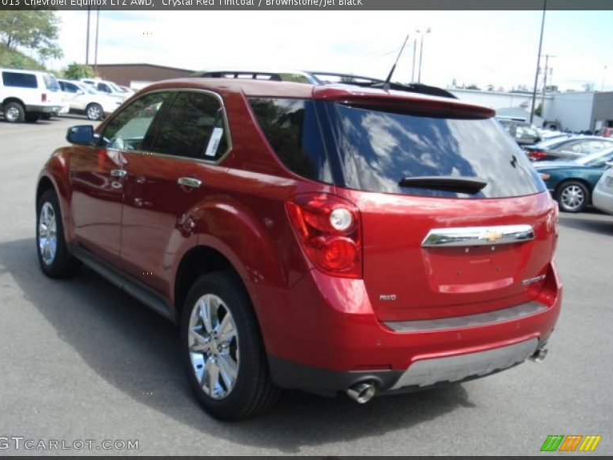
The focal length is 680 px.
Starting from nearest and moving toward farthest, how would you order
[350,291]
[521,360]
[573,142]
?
[350,291] → [521,360] → [573,142]

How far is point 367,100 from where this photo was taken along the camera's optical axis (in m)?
3.47

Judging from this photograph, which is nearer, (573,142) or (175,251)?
(175,251)

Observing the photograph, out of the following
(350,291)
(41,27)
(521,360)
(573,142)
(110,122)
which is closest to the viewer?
(350,291)

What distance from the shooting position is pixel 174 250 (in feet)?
13.3

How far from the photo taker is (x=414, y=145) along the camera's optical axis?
3477 mm

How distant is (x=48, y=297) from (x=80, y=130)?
4.63 feet

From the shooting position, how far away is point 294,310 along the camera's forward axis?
3178mm

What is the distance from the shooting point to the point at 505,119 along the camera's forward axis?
1234 inches

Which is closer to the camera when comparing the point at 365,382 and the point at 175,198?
the point at 365,382

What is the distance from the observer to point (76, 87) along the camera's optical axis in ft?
112

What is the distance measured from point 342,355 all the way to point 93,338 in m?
2.35

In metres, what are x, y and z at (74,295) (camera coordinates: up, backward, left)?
(-0.55, -5.70, 1.95)

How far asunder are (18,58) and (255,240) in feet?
206

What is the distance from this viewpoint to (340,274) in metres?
3.14

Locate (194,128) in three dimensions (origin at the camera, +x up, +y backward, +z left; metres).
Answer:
(0.64, -4.26, 0.71)

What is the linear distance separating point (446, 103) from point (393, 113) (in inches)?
13.9

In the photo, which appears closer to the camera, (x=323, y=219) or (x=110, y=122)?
(x=323, y=219)

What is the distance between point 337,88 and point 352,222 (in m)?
0.80

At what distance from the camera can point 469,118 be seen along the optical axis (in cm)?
386

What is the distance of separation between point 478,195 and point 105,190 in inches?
111

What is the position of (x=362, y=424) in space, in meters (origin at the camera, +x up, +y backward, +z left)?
(-1.09, -3.78, -0.32)

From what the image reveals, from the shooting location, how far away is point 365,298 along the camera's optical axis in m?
3.16
